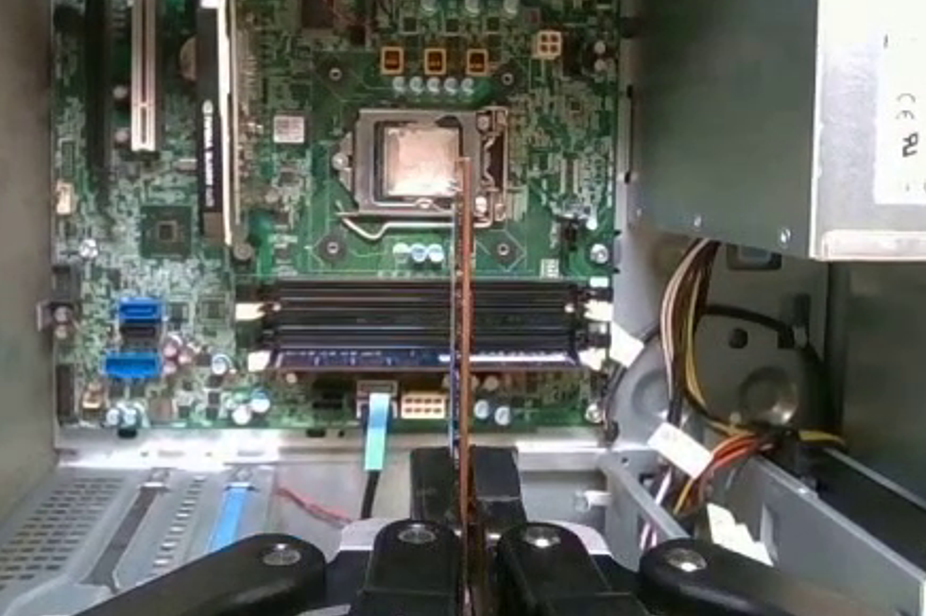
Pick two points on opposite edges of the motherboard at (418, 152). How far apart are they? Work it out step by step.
Physical size ≈ 24.3 cm
Edges: (56, 143), (614, 157)
Size in pixels = √((614 - 56)² + (157 - 143)²) = 558 px
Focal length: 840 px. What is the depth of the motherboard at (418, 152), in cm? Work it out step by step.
Distance = focal length · physical size / size in pixels = 840 · 24.3 / 558 = 36.6 cm
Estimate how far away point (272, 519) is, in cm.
35.7
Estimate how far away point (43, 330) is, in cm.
35.3
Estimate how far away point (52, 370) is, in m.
0.36
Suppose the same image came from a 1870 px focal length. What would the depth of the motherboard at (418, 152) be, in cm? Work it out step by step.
Distance = focal length · physical size / size in pixels = 1870 · 24.3 / 558 = 81.4 cm
